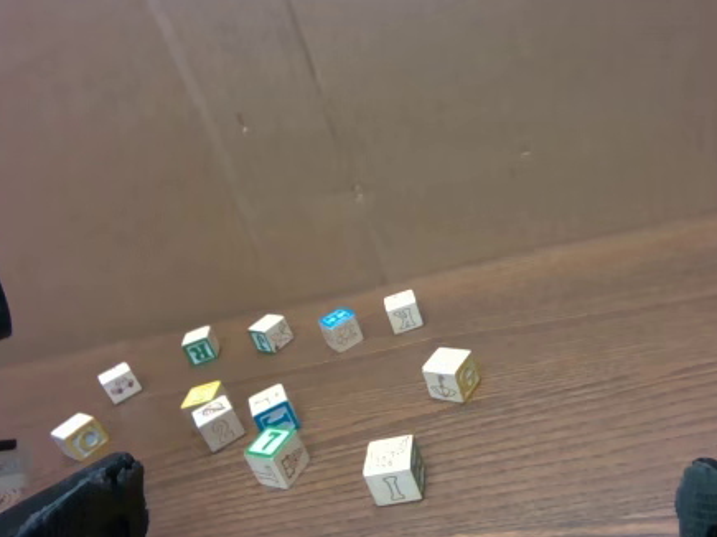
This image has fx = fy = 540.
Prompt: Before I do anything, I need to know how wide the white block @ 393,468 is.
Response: Roughly 0.036 m.

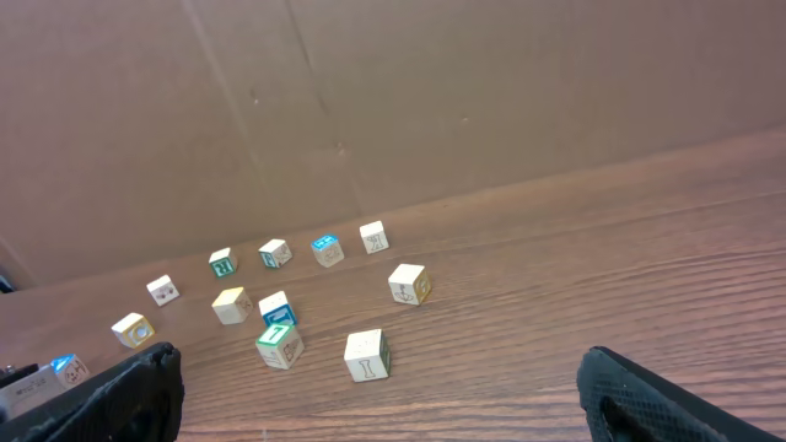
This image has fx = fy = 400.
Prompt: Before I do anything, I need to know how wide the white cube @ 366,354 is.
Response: Roughly 0.036 m.

